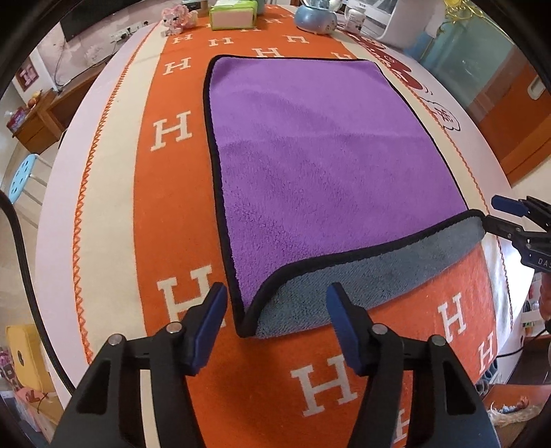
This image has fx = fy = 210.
the surface at (235,316) observed depth: 5 inches
foreground pick, the surface at (388,182) vs the surface at (268,344): the surface at (268,344)
distance the surface at (388,182) to the surface at (235,316): 7 inches
the surface at (421,191) or the surface at (353,357) in front: the surface at (353,357)
